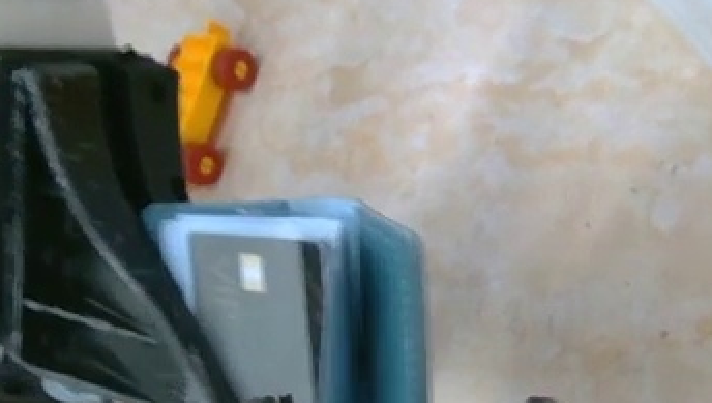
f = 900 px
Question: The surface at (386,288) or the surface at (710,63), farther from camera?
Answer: The surface at (710,63)

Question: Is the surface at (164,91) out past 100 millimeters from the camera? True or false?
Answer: True

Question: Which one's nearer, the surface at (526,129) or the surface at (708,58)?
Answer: The surface at (708,58)

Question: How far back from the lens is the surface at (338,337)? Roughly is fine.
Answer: ~247 millimeters

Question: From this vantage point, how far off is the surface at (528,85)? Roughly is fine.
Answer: ~450 millimeters

